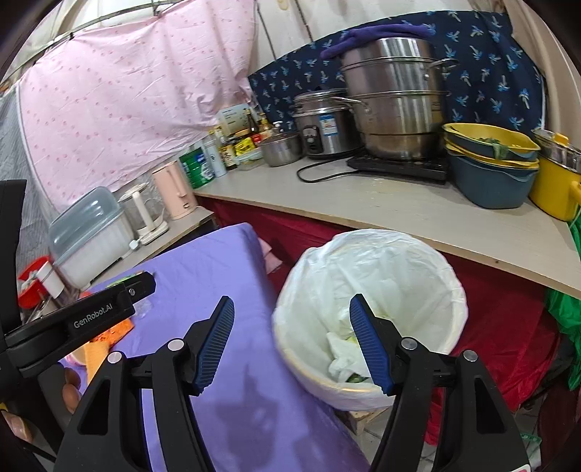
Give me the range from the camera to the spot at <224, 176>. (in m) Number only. 1.035
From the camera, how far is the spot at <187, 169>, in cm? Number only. 95.4
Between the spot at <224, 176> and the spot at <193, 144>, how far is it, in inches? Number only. 11.4
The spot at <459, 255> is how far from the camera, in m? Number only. 0.275
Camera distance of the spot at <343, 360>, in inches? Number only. 14.3
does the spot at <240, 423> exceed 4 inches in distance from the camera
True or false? true
